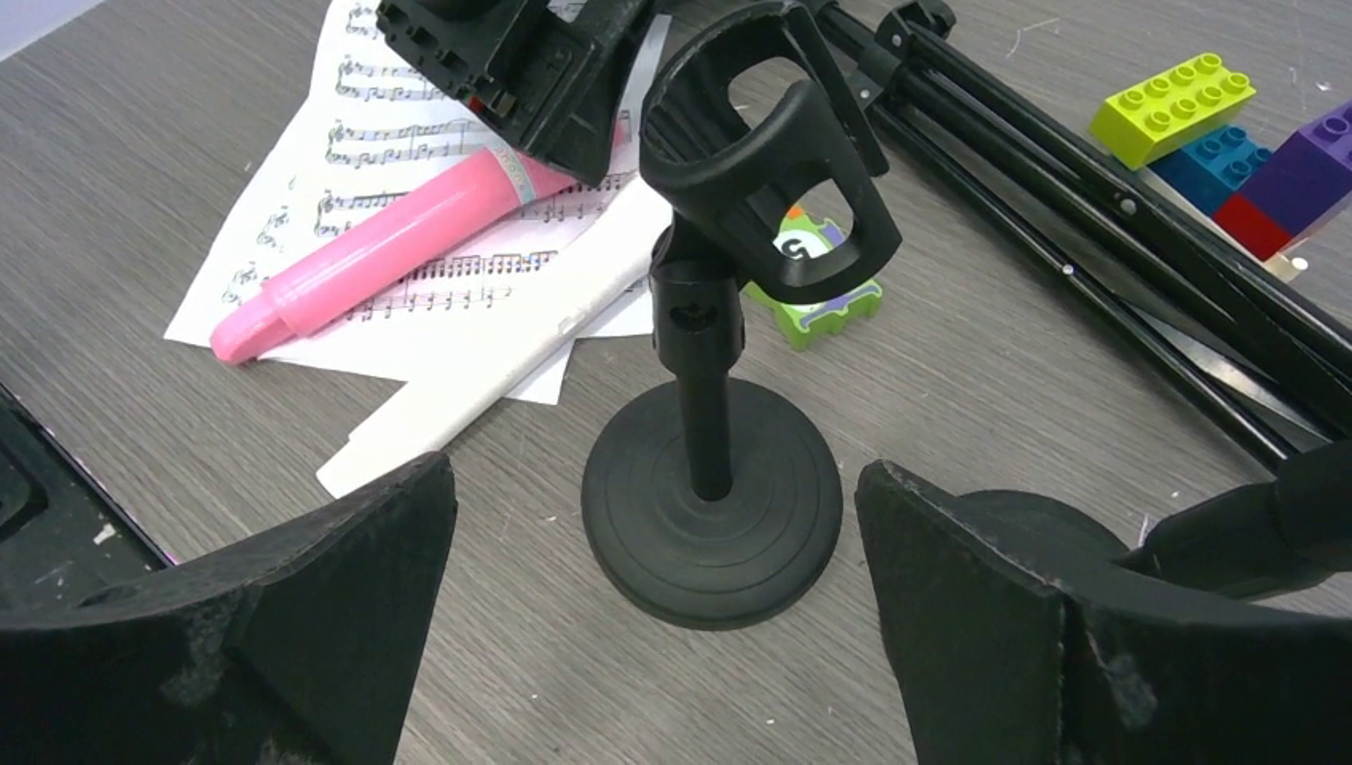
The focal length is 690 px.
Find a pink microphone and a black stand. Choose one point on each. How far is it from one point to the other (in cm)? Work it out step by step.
Pink microphone: at (499, 179), depth: about 35.5 cm
Black stand: at (711, 478), depth: about 26.6 cm
Difference across the image: about 17.7 cm
Depth difference = 35.5 - 26.6 = 8.9 cm
Total distance = sqrt(difference across the image^2 + depth difference^2) = sqrt(17.7^2 + 8.9^2) = 19.8 cm
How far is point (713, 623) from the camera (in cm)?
26.9
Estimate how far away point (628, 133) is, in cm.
40.6
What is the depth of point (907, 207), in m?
0.376
